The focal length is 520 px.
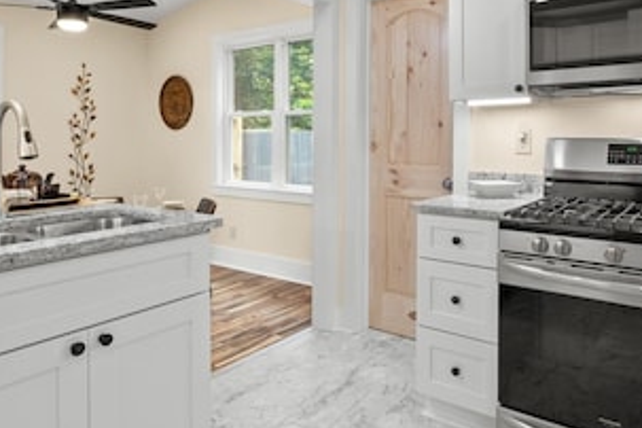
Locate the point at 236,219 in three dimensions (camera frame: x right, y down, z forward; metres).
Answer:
(-0.81, 0.00, 5.40)

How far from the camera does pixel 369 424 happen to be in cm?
258

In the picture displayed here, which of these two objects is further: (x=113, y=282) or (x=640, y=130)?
(x=640, y=130)

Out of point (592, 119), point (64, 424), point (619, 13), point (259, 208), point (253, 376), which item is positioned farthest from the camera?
point (259, 208)

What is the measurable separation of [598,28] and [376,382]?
210cm

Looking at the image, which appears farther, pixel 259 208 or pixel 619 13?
pixel 259 208

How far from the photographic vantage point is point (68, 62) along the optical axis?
5.51 meters

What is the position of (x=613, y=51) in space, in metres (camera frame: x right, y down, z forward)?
(1.25, -0.69, 2.02)

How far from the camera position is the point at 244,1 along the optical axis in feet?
16.1

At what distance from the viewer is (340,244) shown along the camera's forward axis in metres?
3.65

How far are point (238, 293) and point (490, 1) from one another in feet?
10.5

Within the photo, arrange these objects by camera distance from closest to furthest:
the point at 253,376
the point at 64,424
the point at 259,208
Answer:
1. the point at 64,424
2. the point at 253,376
3. the point at 259,208

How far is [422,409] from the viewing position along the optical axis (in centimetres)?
266

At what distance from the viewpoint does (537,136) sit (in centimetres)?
266

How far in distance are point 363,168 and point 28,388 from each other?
2.35 meters

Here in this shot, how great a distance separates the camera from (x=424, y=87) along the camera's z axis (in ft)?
10.6

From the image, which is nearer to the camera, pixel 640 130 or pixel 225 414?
pixel 640 130

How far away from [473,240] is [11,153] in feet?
15.8

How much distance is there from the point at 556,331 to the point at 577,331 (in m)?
0.08

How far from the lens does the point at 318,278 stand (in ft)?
12.2

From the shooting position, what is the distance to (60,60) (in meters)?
5.46

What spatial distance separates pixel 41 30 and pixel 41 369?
4772mm

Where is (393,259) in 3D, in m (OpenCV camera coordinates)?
(0.50, 0.27, 3.56)
